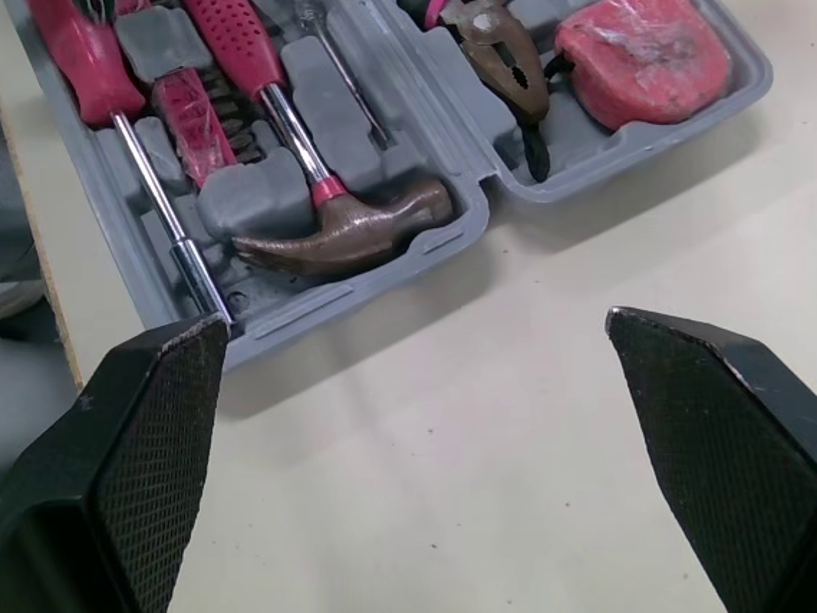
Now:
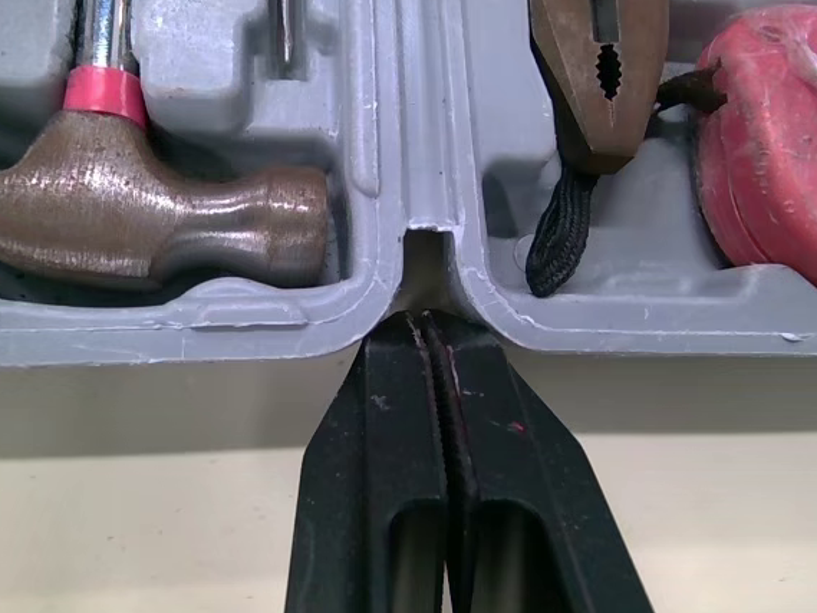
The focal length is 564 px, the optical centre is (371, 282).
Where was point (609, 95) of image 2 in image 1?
[525, 87]
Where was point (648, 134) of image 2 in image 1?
[550, 92]
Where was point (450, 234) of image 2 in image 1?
[495, 175]
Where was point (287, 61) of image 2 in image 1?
[386, 140]
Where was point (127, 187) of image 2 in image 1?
[367, 217]
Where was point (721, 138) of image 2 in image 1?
[581, 80]
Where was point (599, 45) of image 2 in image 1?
[510, 68]
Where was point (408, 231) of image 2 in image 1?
[479, 181]
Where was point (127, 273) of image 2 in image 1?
[385, 249]
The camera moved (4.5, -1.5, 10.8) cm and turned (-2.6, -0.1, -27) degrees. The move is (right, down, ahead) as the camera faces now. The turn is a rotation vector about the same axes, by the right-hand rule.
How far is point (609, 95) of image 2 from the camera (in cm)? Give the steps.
Match in image 1: (525, 87)
Lens distortion: small
Corrected for the turn = (525, 87) rotated by (2.6, 0.1, 27) degrees = (607, 152)
Disparity in y = 152 - 95 = 57 px
Pixels from centre = 152 - 282 = -130 px
Depth = (focal length × move down - pixels from centre × move ahead) / disparity = (564 × (-1.5) - (-130) × 10.8) / 57 = (-846 - (-1404)) / 57 = 558 / 57 = 9.8 cm
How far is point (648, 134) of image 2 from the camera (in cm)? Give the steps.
Match in image 1: (550, 92)
Lens distortion: small
Corrected for the turn = (550, 92) rotated by (2.6, 0.1, 27) degrees = (627, 168)
Disparity in y = 168 - 134 = 34 px
Pixels from centre = 168 - 282 = -114 px
Depth = (focal length × move down - pixels from centre × move ahead) / disparity = (564 × (-1.5) - (-114) × 10.8) / 34 = (-846 - (-1231.2)) / 34 = 385.2 / 34 = 11.3 cm
